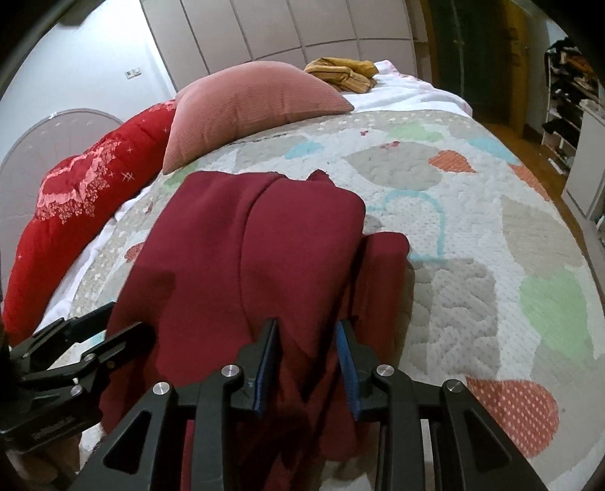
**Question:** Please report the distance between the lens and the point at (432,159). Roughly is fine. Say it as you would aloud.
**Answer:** Two hundred thirty-three millimetres

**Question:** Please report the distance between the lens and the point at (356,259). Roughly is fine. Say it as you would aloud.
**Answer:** One hundred forty millimetres

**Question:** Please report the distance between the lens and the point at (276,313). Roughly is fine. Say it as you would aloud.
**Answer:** One hundred sixteen millimetres

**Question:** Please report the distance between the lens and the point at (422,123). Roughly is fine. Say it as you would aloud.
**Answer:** Three hundred thirteen millimetres

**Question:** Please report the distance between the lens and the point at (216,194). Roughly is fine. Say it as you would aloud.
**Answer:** One hundred seventy-three millimetres

